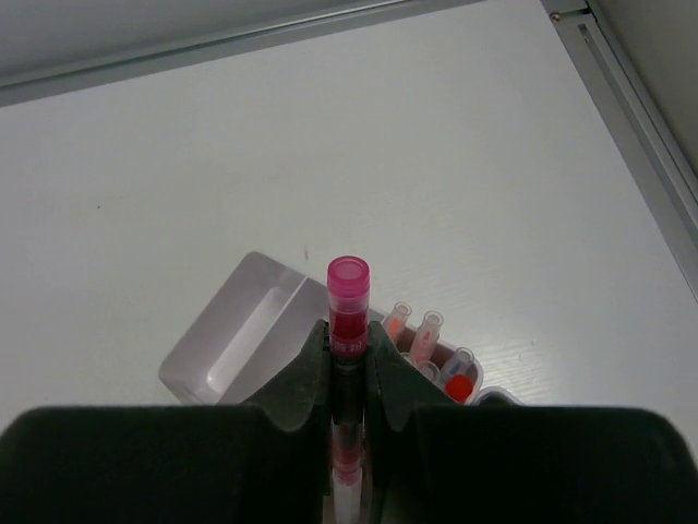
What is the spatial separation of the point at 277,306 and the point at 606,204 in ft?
0.875

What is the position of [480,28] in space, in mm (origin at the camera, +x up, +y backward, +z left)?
(220, -397, -118)

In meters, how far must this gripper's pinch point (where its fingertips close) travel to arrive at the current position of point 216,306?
0.137

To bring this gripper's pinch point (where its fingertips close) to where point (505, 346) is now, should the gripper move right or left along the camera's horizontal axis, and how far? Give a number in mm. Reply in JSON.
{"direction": "right", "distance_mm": 108}

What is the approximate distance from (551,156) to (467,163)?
0.228 feet

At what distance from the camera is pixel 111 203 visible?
0.353 m

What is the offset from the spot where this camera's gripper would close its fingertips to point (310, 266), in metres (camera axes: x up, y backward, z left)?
(0.022, -0.178, 0.031)

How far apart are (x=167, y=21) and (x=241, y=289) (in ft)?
1.062

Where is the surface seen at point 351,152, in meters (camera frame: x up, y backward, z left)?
(0.094, -0.358, 0.002)

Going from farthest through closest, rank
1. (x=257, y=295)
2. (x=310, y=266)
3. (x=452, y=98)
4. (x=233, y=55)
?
(x=233, y=55)
(x=452, y=98)
(x=310, y=266)
(x=257, y=295)

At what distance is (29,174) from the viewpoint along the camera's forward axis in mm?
366

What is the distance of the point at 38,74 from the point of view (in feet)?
1.381

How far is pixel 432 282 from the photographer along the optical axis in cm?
31.9

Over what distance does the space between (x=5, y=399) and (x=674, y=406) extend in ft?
1.525

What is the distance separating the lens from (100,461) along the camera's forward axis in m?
0.031

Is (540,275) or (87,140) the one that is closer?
(540,275)

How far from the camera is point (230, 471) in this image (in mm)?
31

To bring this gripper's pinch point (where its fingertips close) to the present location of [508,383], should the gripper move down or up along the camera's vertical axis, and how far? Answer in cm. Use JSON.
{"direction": "down", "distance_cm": 5.8}

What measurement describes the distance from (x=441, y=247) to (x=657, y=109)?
25.4cm

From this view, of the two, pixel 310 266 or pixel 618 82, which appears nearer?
pixel 310 266

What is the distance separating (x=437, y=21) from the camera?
0.403m

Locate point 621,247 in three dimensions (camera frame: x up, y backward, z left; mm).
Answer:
(13, -322, -202)

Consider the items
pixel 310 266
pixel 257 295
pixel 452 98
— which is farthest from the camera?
pixel 452 98

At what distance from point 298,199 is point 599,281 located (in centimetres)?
23.7

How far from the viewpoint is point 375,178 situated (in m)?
0.349

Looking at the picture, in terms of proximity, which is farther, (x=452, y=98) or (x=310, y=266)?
(x=452, y=98)

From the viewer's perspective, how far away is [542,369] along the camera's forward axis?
29.5 cm
